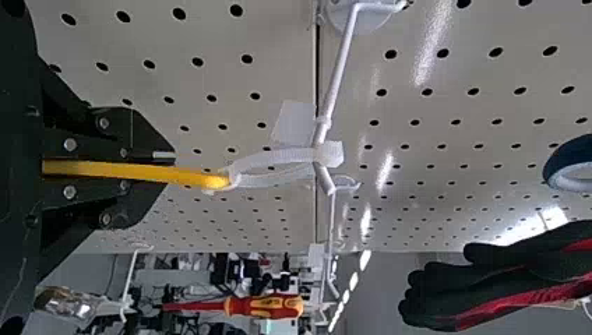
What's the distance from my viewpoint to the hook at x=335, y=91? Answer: ~11.5cm
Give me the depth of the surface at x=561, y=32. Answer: ~15.8cm
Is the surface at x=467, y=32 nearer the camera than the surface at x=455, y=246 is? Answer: yes
